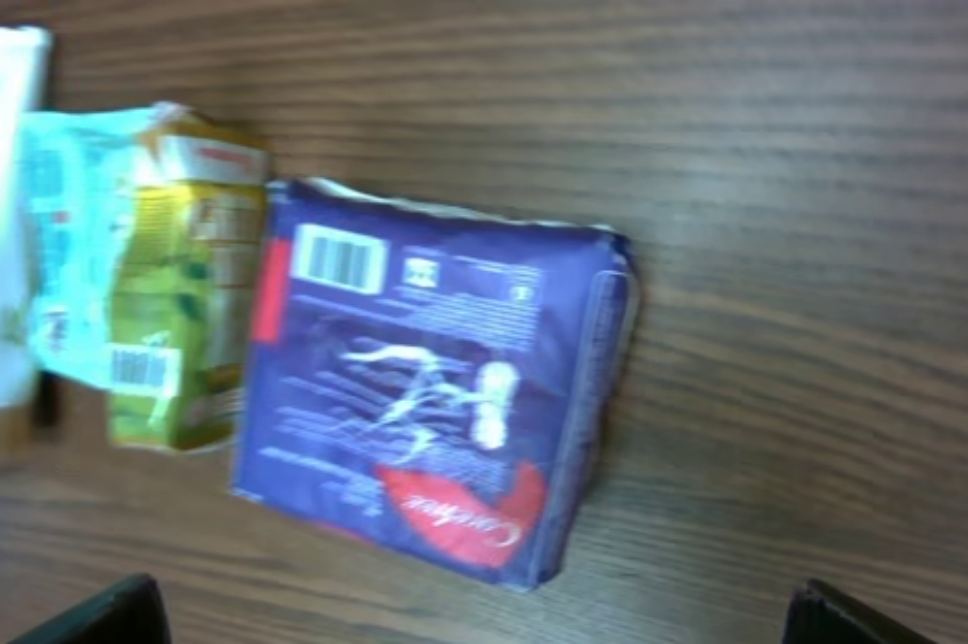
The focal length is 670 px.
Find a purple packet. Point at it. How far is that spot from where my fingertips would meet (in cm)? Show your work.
Where the fingertips would meet: pixel (469, 614), depth ≈ 9.5 cm
Purple packet: pixel (442, 316), depth ≈ 21.8 cm
Ahead = object depth - fingertip depth = 21.8 - 9.5 = 12.3 cm
Right of the fingertips ≈ -0.9 cm
Down from the fingertips ≈ -5.2 cm
Total distance = √(ahead² + right² + down²) = √(12.3² + (-0.9)² + (-5.2)²) = 13.4 cm
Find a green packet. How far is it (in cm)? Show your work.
Position in the image: (180, 298)
Edges: (163, 447), (203, 119)
Span in pixels = √((203 - 163)² + (447 - 119)²) = 330 px
Actual span ≈ 13.2 cm
Depth = focal length · actual span / span in pixels = 670 · 13.2 / 330 = 26.8 cm
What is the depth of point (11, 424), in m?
0.335
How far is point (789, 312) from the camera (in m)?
0.238
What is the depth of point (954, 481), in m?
0.229
